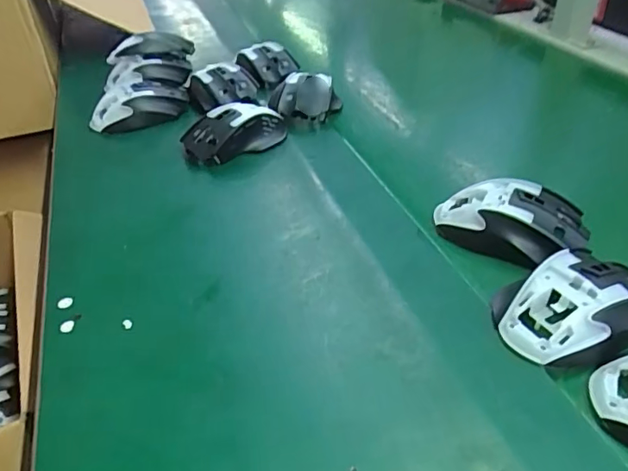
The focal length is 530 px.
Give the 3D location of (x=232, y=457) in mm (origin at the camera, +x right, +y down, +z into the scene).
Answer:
(-46, 124, 294)

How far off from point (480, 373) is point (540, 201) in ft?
0.501

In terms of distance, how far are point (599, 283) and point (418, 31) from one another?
80.1 cm

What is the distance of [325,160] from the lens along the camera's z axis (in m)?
0.527

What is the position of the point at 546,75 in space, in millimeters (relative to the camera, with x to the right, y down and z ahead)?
(354, -244, 800)

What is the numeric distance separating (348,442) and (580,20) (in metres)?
0.670

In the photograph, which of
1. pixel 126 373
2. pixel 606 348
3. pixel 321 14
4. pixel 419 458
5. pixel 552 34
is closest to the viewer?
pixel 419 458

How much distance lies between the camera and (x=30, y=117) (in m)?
0.750

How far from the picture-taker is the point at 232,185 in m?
0.514

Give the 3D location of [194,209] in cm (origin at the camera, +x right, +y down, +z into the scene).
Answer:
(-10.9, -2.4, 48.0)

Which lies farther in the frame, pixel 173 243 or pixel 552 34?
pixel 552 34

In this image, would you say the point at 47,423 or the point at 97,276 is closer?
the point at 47,423

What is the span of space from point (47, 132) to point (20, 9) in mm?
169

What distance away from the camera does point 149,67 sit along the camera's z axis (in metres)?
0.669

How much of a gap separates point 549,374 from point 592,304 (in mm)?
50

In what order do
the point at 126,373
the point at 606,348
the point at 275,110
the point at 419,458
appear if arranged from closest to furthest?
the point at 419,458 < the point at 606,348 < the point at 126,373 < the point at 275,110

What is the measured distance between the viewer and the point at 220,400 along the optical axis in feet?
1.061

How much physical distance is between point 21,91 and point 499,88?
0.749 metres

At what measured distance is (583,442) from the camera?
28.8 cm

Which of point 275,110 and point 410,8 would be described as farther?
point 410,8

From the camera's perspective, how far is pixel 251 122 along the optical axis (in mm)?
534

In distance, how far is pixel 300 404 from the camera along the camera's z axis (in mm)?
317

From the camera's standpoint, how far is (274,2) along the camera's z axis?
1.163 meters
